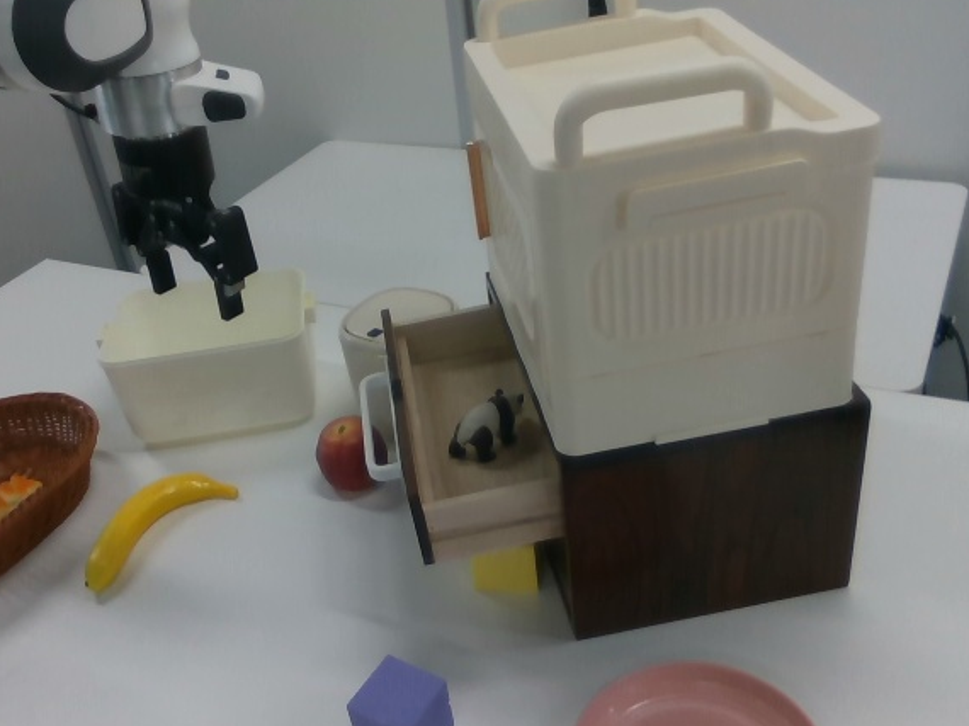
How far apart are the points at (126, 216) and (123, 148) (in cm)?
10.5
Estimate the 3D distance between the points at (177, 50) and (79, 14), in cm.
10.8
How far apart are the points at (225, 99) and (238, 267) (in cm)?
13.7
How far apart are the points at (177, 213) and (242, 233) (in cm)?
6.0
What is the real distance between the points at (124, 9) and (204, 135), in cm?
14.2
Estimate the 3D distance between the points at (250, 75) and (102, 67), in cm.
14.7
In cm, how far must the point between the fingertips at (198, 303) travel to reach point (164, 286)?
4.4
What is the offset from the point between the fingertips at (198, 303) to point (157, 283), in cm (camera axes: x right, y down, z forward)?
-4.0, -1.9, 1.1
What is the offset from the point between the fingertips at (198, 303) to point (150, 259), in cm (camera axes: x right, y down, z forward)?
-4.3, -4.0, 0.0
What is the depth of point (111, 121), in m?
0.799
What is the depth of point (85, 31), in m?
0.690
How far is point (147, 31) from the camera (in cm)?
73.7
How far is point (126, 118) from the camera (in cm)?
79.1
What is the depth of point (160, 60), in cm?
77.4
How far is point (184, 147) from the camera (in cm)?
82.0
